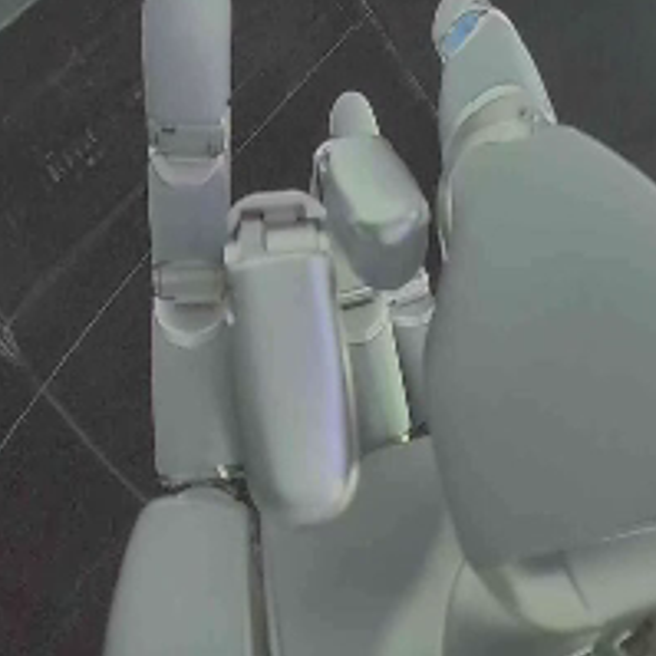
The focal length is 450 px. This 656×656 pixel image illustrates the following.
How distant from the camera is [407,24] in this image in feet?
3.039

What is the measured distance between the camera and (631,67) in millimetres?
802

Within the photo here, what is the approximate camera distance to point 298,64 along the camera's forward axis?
2.829 feet

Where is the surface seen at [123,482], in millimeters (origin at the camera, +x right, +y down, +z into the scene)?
(-333, 208, 713)

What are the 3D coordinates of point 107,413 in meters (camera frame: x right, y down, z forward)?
(-0.358, 0.124, 0.717)

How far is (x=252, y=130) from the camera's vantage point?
80.8 centimetres

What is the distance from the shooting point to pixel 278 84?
836 millimetres

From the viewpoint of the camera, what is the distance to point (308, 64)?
2.867ft

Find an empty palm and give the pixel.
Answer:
[360,608]

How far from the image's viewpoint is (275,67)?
835mm

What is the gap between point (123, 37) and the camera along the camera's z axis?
2.383ft
